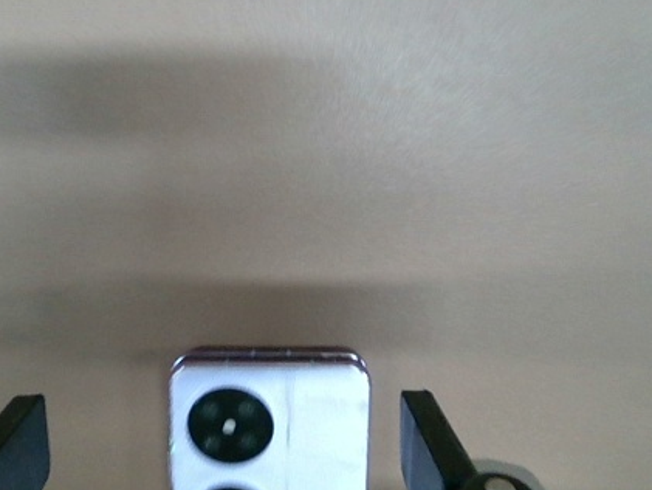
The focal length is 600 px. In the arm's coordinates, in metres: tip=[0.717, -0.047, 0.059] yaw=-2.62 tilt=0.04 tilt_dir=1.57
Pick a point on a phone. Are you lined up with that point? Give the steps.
Phone: at (268, 420)
Where the gripper would land: (237, 313)
Offset right in the image ≈ 0.011 m
Offset up in the image ≈ -0.036 m
Image right, in the arm's axes = (cos(yaw), sin(yaw)) = (cos(-2.62), sin(-2.62)) = (-0.867, -0.498)
Image up, in the arm's axes = (-sin(yaw), cos(yaw)) = (0.498, -0.867)
Move = offset right × image right + offset up × image up = 0.011 × (-0.867, -0.498) + (-0.036) × (0.498, -0.867) = (-0.027, 0.026) m
Target = tip + move = (0.717, -0.047) + (-0.027, 0.026) = (0.690, -0.021) m
Distance to move = √((-0.027)² + 0.026²) = 0.037 m
Lined up (within 0.02 m)? 0.037 ≥ 0.02, so no
